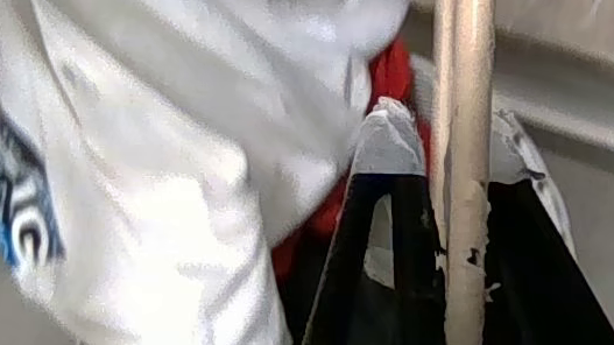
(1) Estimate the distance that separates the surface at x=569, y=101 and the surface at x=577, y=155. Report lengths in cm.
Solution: 10cm.
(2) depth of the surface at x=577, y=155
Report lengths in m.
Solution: 0.80m.
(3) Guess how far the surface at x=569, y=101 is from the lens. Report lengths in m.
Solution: 0.72m.
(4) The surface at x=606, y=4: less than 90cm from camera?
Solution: Yes.
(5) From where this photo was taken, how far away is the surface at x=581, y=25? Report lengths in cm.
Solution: 58cm.
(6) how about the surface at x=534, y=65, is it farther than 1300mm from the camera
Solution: No.
